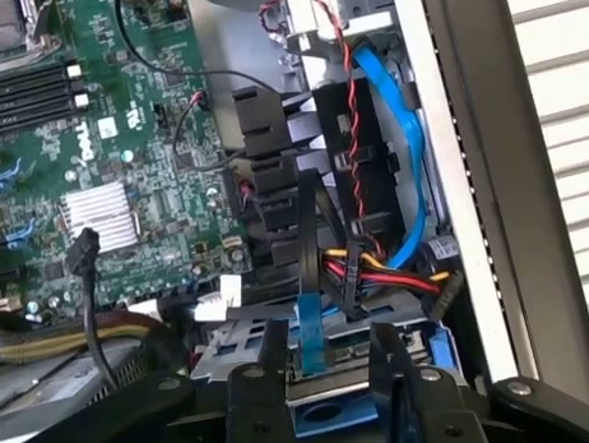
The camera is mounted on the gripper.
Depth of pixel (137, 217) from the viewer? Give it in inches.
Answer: 13.5 in
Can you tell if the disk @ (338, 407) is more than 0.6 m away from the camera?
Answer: no
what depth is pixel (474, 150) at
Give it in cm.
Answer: 19.7 cm
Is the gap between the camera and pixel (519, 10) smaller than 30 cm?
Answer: no
